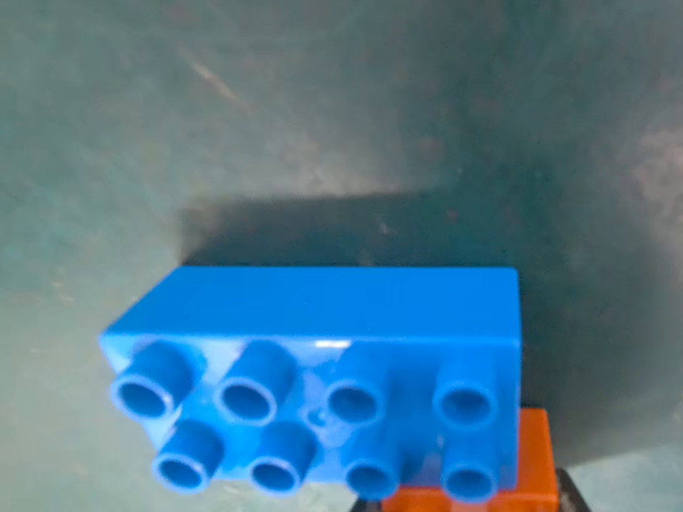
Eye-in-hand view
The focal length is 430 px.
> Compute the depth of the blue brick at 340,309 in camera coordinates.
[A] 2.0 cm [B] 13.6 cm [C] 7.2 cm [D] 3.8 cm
[C]
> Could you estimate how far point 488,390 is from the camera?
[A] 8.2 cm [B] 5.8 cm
[B]
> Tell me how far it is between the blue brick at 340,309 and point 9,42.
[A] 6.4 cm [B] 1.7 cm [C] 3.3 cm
[A]
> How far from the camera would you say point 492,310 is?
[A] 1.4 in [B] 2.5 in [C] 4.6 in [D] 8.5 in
[B]
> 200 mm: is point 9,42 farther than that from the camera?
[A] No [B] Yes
[A]
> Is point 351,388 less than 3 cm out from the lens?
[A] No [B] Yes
[A]
